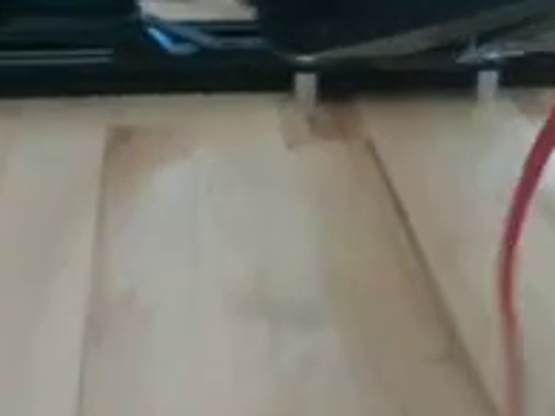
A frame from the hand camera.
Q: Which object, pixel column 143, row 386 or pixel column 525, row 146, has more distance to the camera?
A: Pixel column 525, row 146
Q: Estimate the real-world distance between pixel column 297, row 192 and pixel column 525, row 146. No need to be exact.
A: 13 cm
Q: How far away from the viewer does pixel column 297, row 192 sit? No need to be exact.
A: 44 cm
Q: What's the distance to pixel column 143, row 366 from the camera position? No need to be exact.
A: 32 cm
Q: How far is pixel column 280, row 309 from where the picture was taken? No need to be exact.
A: 35 cm
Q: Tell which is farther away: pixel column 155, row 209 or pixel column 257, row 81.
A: Pixel column 257, row 81
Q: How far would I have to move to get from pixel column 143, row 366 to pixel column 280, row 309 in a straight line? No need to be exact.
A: 6 cm
